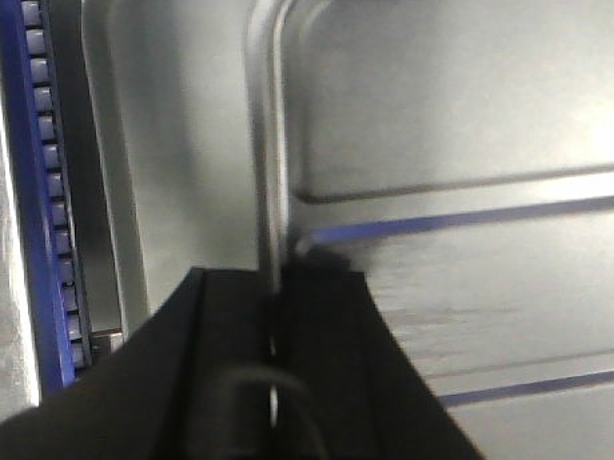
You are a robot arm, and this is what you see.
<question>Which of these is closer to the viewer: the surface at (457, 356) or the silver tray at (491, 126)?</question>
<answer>The silver tray at (491, 126)</answer>
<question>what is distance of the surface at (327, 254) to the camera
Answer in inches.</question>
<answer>4.9 inches</answer>
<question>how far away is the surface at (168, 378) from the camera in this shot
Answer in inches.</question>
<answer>3.2 inches</answer>
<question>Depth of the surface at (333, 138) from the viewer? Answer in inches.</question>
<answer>4.7 inches</answer>
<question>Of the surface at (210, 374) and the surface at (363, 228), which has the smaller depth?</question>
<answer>The surface at (210, 374)</answer>
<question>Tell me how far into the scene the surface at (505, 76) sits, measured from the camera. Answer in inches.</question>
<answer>4.9 inches</answer>
